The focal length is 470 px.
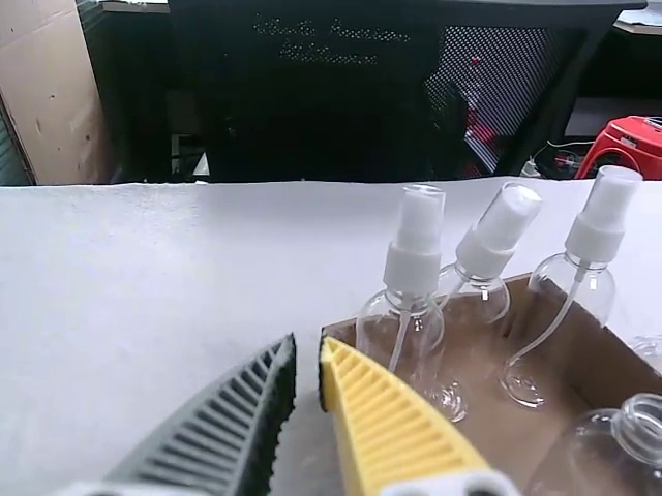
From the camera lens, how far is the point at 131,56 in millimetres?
1510

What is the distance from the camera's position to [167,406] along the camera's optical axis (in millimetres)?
286

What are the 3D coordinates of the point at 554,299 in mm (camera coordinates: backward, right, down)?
(-250, 119, 27)

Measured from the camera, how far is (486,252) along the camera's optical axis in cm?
20.1

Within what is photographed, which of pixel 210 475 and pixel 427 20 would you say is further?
pixel 427 20

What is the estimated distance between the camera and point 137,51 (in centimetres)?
152.3

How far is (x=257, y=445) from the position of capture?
0.292 ft

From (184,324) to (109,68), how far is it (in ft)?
4.333

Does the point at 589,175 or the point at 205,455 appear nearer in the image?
the point at 205,455

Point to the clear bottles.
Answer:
[400, 324]

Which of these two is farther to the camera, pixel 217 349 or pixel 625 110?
pixel 625 110

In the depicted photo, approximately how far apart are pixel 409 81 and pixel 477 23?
0.098m

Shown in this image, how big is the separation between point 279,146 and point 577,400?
1.484ft

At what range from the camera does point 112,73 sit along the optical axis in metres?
1.401

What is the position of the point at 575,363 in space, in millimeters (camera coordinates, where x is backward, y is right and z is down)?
(-298, 155, 73)

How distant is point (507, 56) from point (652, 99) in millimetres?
2013

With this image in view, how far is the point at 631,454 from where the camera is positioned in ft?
0.496

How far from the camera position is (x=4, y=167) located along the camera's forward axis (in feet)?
2.946
